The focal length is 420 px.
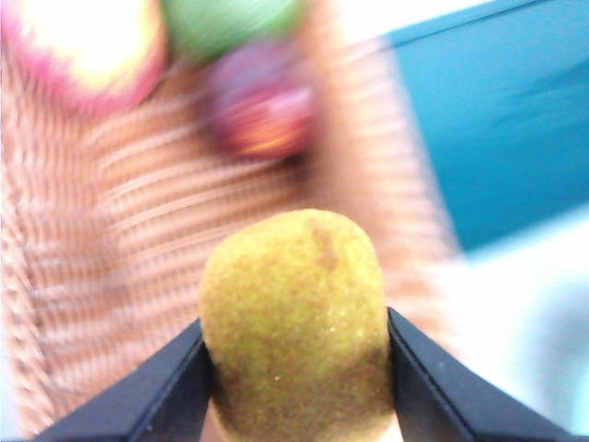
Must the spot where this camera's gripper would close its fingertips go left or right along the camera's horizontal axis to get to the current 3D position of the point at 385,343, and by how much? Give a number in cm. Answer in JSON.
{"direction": "right", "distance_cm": 1.9}

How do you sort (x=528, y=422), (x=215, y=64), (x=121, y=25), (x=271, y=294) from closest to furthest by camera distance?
(x=528, y=422)
(x=271, y=294)
(x=121, y=25)
(x=215, y=64)

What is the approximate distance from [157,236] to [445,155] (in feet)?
0.606

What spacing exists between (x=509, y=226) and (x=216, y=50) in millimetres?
203

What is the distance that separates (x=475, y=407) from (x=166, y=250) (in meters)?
0.201

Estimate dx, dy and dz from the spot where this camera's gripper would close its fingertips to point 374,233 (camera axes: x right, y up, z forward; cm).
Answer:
(3.6, 2.4, 9.0)

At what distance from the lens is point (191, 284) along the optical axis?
0.240 meters

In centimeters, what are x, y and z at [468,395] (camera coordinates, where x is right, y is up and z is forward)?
(3.1, -3.2, 7.7)

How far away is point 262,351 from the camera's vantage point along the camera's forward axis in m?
0.092

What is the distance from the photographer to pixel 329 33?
21.4 cm

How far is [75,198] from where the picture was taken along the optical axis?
0.749 ft

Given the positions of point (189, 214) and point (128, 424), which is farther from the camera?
point (189, 214)

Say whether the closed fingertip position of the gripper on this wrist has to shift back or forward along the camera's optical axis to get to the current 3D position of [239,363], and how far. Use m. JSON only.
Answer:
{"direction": "back", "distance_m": 0.029}

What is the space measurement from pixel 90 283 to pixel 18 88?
106mm

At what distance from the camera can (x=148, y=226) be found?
24.4 cm

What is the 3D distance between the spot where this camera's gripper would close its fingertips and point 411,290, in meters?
0.092

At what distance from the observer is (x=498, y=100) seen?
0.274 metres

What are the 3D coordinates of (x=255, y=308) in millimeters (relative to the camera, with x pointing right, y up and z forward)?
(-10, -19, 93)

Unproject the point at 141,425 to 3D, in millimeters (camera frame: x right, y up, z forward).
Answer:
(-28, -36, 73)

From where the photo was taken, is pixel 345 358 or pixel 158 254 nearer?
pixel 345 358

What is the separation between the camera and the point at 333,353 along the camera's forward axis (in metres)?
0.092

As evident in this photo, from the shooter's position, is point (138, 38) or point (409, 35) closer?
point (138, 38)

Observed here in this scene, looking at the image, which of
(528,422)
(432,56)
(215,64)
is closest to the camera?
(528,422)

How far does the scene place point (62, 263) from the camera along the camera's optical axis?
20.9 centimetres

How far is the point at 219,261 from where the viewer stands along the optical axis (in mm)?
102

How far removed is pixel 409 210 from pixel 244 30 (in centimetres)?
12.4

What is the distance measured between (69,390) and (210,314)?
138 millimetres
